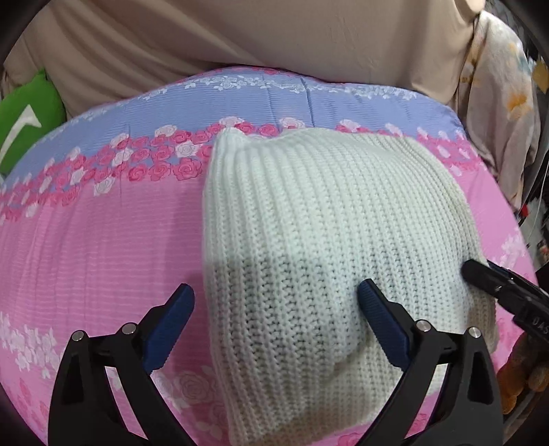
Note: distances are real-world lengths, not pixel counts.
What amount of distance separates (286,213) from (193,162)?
0.169m

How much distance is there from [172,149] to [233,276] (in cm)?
22.3

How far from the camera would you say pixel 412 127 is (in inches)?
13.41

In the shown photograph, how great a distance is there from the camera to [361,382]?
0.276ft

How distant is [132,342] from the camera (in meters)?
0.057

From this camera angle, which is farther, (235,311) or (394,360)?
(235,311)

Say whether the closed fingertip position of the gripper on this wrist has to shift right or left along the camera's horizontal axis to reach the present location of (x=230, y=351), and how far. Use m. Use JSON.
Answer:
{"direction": "left", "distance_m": 0.022}

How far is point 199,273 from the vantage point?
0.162 metres

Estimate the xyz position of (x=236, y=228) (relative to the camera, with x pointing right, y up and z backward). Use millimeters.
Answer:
(-22, -3, -123)

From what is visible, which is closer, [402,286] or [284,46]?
[402,286]

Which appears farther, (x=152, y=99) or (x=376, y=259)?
(x=152, y=99)

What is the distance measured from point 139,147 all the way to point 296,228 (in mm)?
277

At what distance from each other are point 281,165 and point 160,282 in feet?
0.446

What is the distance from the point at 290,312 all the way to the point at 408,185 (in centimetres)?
13.5

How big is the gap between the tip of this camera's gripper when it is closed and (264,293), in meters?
0.026

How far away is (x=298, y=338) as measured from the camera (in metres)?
0.094

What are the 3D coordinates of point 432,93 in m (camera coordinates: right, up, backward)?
(0.472, 0.388, -0.399)

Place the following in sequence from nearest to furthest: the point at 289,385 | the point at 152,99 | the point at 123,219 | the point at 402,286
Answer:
the point at 289,385 → the point at 402,286 → the point at 123,219 → the point at 152,99

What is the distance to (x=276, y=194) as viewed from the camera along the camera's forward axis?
0.428 feet

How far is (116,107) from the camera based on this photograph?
298 millimetres

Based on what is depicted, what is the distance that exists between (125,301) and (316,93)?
447 millimetres

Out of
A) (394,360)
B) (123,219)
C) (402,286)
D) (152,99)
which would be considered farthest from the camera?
(152,99)

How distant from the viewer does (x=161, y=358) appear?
0.065 m

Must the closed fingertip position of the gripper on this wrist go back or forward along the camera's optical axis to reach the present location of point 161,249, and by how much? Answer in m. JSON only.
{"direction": "forward", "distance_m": 0.041}

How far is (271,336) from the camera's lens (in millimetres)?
95

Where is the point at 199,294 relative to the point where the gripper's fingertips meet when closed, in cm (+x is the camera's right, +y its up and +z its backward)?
(-5.8, -2.1, -2.2)

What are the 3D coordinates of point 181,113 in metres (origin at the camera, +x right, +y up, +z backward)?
(-0.156, 0.187, -0.295)
